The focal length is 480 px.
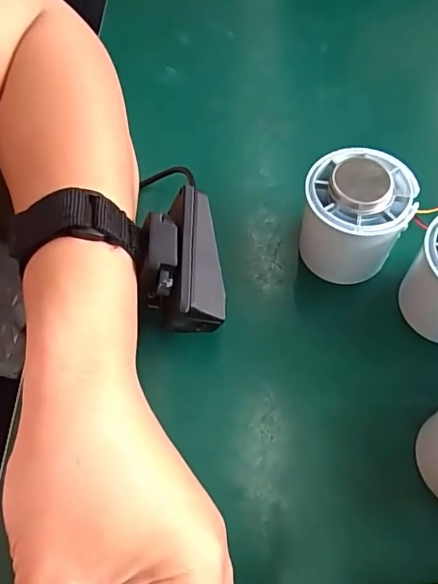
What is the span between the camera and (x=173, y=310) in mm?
225

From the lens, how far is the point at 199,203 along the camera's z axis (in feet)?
0.810

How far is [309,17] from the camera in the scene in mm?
388

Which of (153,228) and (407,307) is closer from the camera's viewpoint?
(153,228)

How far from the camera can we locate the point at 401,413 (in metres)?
0.240

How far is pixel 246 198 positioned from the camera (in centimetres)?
30.5

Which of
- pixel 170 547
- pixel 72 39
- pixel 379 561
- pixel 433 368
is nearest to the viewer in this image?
pixel 170 547

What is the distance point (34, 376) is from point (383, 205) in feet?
0.571

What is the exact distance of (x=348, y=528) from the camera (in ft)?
0.700

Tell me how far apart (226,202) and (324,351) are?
0.112 meters

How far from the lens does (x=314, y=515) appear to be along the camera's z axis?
0.713ft

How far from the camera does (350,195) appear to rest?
0.233 metres

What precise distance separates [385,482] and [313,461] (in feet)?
0.114

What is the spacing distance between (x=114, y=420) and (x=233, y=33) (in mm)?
327

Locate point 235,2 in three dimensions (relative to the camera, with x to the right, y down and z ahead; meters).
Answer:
(0.014, -0.244, 0.414)

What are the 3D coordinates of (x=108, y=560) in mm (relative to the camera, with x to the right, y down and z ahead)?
(-36, 88, 153)

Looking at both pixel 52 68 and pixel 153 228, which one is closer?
pixel 153 228

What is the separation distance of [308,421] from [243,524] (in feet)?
0.195

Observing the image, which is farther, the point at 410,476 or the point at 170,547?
the point at 410,476

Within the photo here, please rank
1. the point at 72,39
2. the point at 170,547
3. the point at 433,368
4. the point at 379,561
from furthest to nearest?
1. the point at 72,39
2. the point at 433,368
3. the point at 379,561
4. the point at 170,547

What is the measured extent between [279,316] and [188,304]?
69 mm

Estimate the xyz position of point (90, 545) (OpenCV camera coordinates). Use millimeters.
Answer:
(-42, 83, 152)

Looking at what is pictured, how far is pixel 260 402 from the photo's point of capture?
0.245m
